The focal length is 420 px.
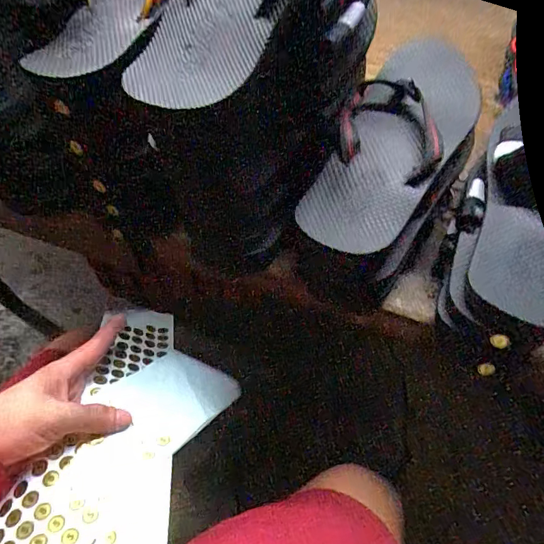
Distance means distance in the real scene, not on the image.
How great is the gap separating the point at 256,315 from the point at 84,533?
0.239 m

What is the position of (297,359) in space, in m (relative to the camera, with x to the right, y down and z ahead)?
(0.028, 0.097, 0.463)

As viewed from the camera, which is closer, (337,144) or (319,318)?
(337,144)

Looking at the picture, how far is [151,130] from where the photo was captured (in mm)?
299

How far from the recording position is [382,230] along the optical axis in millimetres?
318

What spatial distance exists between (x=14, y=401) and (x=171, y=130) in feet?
0.748

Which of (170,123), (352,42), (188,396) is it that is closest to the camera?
(170,123)

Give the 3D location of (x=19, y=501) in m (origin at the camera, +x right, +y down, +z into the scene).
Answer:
(-0.180, 0.164, 0.297)

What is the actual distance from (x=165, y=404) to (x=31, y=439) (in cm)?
11.0

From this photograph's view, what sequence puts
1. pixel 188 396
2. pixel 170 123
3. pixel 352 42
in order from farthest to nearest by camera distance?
1. pixel 188 396
2. pixel 352 42
3. pixel 170 123

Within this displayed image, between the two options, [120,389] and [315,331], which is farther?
[315,331]

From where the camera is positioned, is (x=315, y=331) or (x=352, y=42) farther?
(x=315, y=331)

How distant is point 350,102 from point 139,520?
374 millimetres

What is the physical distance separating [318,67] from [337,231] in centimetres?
12.4

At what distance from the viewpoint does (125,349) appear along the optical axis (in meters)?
0.422

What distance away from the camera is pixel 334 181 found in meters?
0.346

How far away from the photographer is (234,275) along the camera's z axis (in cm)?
43.5

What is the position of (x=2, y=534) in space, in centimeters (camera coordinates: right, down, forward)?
(-18.3, 17.9, 28.3)

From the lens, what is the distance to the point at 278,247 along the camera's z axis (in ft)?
1.362

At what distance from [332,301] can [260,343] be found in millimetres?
94

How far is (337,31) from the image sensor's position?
12.27 inches

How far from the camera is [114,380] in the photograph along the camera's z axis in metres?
0.379

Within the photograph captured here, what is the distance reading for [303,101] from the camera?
32.9cm
